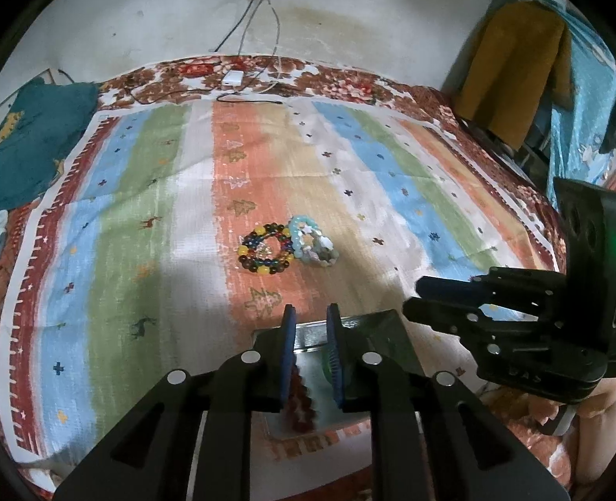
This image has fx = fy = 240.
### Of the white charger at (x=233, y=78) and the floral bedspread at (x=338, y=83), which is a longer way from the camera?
The floral bedspread.

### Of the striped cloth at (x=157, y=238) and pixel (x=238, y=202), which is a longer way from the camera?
Pixel (x=238, y=202).

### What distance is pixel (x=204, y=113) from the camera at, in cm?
Roughly 50.5 cm.

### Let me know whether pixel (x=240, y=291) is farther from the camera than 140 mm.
Yes.

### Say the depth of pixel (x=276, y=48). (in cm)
Roughly 74.9 cm.

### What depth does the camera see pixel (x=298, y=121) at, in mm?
Roughly 568 mm.

